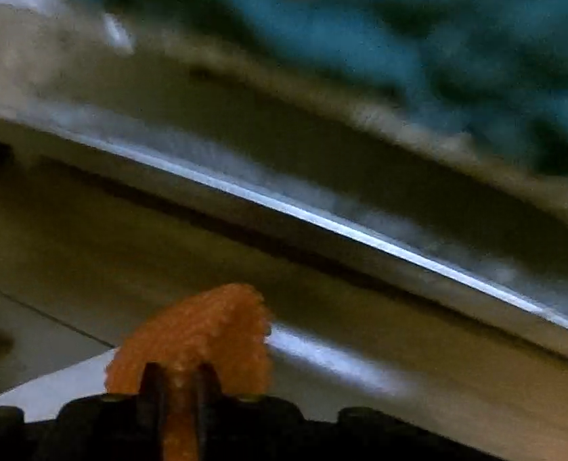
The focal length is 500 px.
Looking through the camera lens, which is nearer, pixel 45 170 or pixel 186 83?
pixel 186 83

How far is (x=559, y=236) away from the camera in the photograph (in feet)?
0.737

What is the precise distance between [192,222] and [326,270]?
0.095 metres

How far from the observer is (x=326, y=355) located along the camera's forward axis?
12.36 inches

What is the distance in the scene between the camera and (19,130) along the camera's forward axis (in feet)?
0.783

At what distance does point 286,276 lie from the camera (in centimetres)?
32.8

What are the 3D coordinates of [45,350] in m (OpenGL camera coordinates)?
(-0.154, -0.079, -0.297)

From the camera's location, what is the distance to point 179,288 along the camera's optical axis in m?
0.320

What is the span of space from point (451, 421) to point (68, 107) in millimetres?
298

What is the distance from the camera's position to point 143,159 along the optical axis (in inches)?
8.88

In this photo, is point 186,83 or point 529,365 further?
point 529,365

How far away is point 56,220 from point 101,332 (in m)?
0.088

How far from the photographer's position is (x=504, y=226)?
22.3cm

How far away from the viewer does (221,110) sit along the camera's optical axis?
0.230 m

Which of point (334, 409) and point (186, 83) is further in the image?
point (334, 409)

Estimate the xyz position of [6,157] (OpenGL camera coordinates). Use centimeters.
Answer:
(-20.9, 5.9, -34.2)

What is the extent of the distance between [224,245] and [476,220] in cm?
16.9

